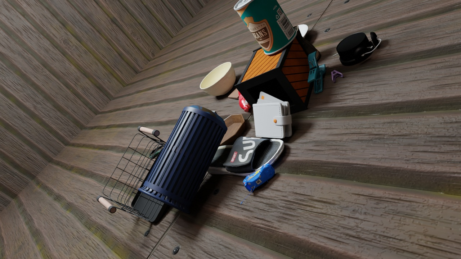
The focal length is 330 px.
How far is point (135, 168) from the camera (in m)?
0.871
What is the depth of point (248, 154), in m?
0.806
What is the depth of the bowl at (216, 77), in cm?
126.7
